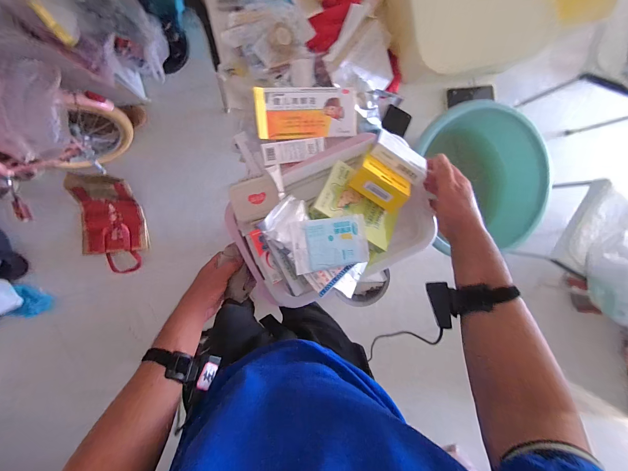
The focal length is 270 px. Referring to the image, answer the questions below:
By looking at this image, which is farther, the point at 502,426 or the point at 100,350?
the point at 100,350

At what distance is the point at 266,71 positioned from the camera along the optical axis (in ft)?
1.921

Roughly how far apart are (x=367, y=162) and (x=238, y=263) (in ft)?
0.968

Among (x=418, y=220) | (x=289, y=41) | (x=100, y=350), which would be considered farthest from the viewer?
(x=100, y=350)

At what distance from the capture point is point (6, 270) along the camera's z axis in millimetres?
1236

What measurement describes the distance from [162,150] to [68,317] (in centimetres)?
105.0

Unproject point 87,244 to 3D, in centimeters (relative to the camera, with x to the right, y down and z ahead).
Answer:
(-107.4, 4.1, 128.4)

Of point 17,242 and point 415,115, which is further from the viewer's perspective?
point 17,242

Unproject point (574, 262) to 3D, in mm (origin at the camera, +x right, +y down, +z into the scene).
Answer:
(1116, 115, 1163)

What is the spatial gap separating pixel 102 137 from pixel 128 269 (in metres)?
0.606

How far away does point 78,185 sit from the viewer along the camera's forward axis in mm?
1239

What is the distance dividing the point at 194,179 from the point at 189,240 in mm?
415

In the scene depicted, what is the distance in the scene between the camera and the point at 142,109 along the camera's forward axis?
121.9 cm

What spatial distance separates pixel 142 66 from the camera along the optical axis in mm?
1126

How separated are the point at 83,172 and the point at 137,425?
1265 millimetres

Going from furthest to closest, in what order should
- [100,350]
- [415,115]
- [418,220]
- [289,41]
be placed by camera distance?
[100,350] > [415,115] > [289,41] > [418,220]

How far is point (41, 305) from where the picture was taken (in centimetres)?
134.8

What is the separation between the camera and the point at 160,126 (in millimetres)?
1319

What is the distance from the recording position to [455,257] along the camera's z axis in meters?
0.421

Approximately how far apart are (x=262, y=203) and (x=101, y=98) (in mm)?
1017

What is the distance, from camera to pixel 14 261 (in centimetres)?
125.8

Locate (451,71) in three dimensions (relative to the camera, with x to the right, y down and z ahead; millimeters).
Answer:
(347, -412, 683)
